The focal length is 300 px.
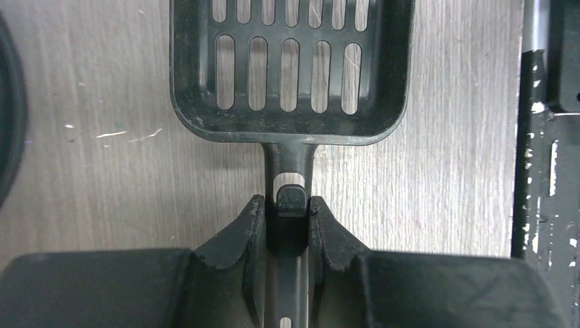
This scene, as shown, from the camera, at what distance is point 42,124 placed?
17.6cm

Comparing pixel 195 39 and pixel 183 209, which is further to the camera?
pixel 183 209

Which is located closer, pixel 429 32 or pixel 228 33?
pixel 228 33

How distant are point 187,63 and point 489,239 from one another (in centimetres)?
22.4

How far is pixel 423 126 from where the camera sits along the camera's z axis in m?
0.195

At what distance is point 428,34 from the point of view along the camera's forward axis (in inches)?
7.48

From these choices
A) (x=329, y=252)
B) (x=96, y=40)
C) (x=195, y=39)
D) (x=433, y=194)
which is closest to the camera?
(x=329, y=252)

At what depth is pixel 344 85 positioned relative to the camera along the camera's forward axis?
0.497 feet

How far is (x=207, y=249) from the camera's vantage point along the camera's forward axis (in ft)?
0.265

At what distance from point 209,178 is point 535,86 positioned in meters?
0.226

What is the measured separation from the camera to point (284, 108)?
0.149m

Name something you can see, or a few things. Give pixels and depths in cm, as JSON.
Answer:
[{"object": "black slotted plastic scoop", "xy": [291, 75], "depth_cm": 14.8}]

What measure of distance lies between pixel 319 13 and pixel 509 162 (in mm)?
167

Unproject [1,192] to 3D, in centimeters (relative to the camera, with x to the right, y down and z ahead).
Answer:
(-17.1, 1.6, 17.4)

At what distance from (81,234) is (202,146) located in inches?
3.69

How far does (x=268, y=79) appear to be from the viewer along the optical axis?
145 millimetres

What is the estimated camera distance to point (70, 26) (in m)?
0.172

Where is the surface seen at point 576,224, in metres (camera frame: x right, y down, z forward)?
(0.205, 0.042, 0.209)
